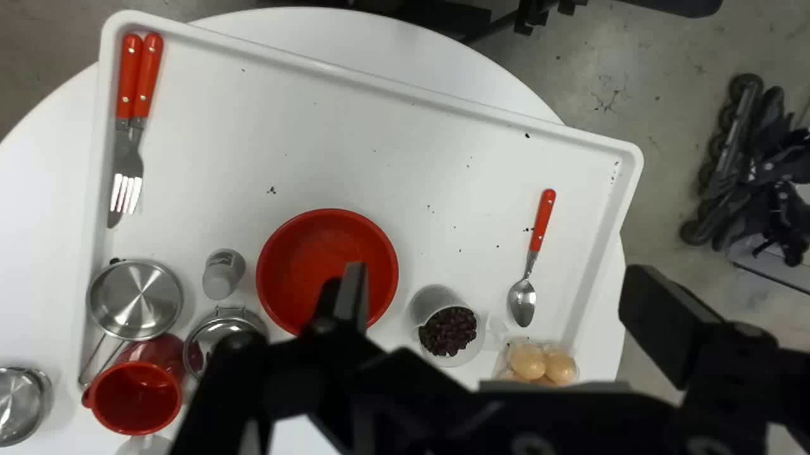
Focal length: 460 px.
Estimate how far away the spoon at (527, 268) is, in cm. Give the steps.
True span ≈ 18.4 cm
Edge pixels: (517, 323), (541, 193)
Apparent span = sqrt((541 - 517)^2 + (323 - 193)^2) = 132 px
Distance = focal length * true span / apparent span = 460 * 18.4 / 132 = 64.1 cm
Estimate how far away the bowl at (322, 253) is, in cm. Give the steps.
True span ≈ 16.4 cm
Edge pixels: (256, 277), (397, 262)
Apparent span = sqrt((397 - 256)^2 + (277 - 262)^2) = 142 px
Distance = focal length * true span / apparent span = 460 * 16.4 / 142 = 53.1 cm
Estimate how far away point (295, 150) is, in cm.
54.7
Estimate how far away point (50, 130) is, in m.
0.497
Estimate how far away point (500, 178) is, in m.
0.607
